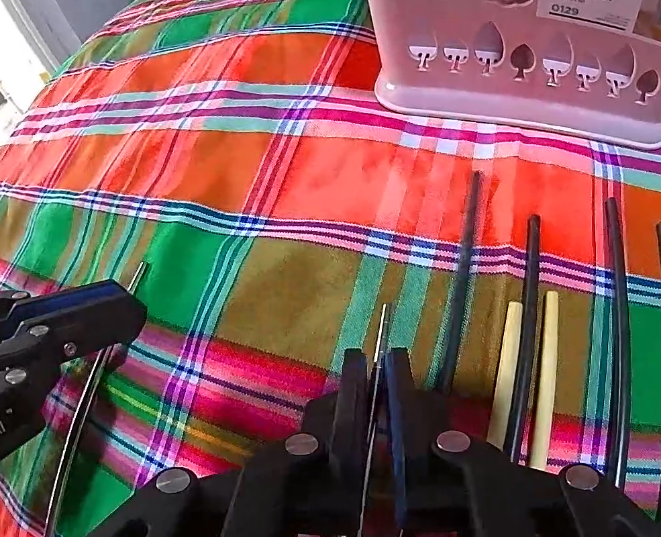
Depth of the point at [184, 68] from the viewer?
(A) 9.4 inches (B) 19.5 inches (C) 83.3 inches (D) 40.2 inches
A
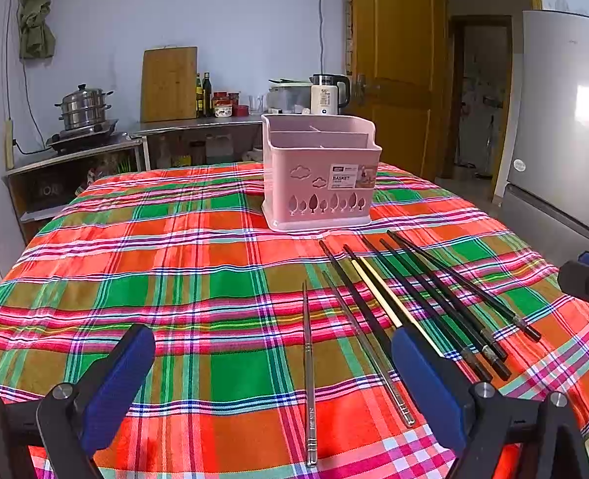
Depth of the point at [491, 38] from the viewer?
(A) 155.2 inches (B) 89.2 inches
B
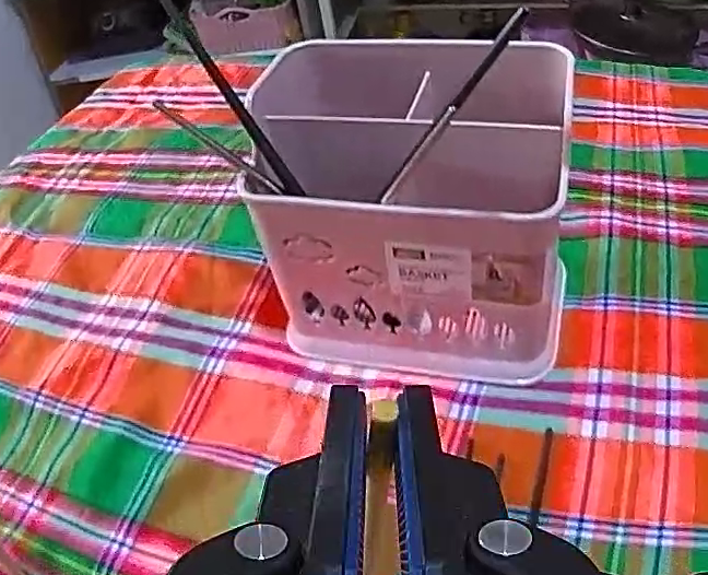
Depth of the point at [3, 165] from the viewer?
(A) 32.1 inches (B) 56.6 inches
B
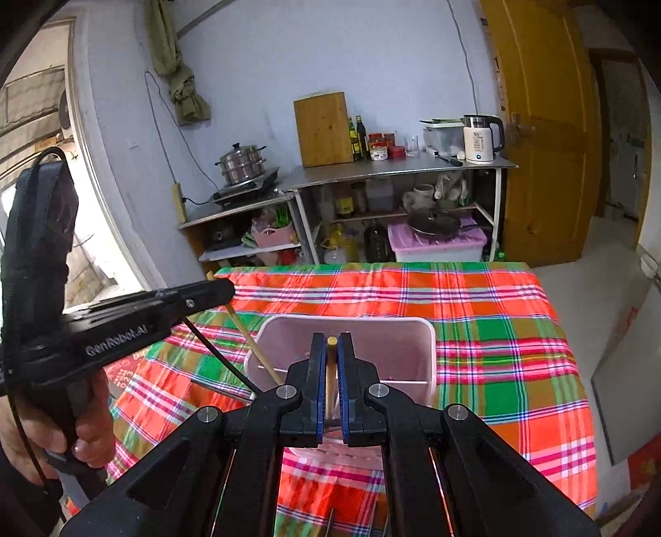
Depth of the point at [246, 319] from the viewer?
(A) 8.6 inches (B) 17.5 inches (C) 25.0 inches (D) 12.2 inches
B
